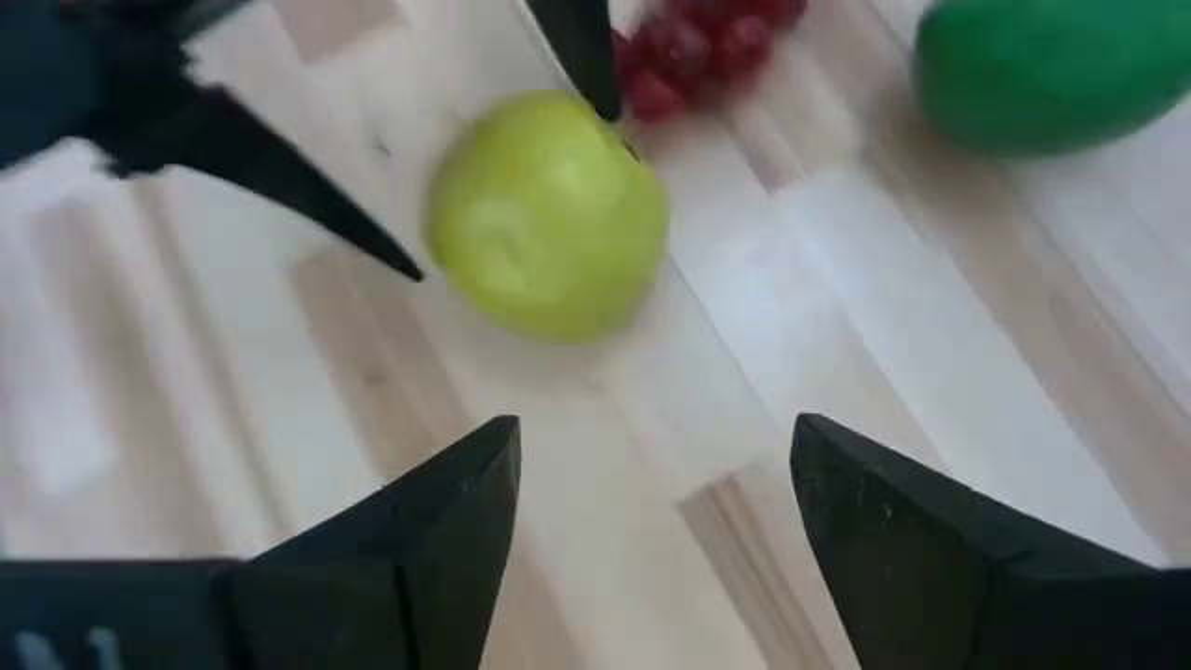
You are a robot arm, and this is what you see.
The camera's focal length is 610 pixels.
Which edge should a side-to-side scan start from, right or left, if the dark red fruit at x=655, y=99 is meant to come after the green fruit at x=1048, y=75?
A) right
B) left
A)
Which of the image's two halves, left or right, should you print if you want the green fruit at x=1048, y=75 in the print?
A) left
B) right
B)
